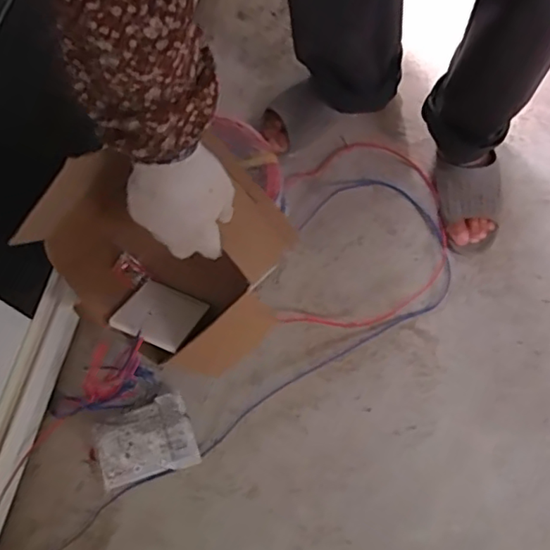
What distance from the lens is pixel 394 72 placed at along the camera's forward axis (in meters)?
0.773

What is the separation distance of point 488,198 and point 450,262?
0.101m

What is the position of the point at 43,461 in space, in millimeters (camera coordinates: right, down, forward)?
(-285, 234, 709)

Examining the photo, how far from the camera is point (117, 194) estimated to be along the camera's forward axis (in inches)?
27.02

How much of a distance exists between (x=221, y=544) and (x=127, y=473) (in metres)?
0.144

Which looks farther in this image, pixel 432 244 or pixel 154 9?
pixel 432 244

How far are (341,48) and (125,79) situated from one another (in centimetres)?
30.0

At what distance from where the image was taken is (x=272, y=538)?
65.8 cm

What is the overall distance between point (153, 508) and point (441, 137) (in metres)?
0.622

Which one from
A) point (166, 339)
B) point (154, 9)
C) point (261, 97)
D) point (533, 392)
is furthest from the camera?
point (261, 97)

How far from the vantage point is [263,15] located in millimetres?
961

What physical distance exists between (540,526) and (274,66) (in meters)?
0.763

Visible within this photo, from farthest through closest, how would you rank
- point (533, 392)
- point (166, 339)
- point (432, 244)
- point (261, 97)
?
1. point (261, 97)
2. point (432, 244)
3. point (533, 392)
4. point (166, 339)

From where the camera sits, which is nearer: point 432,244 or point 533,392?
point 533,392

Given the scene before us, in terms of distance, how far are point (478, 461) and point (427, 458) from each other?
66 mm

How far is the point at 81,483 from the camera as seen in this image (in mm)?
705

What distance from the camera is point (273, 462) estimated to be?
0.690 metres

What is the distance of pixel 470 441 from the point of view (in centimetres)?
69.5

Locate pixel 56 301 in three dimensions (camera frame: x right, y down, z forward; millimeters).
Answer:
(-264, 34, 713)

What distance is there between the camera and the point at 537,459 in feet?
2.216

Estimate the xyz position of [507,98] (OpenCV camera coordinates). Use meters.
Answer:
(0.275, -0.205, 0.658)

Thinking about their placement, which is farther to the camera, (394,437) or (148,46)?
(394,437)

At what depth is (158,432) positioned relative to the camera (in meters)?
0.700
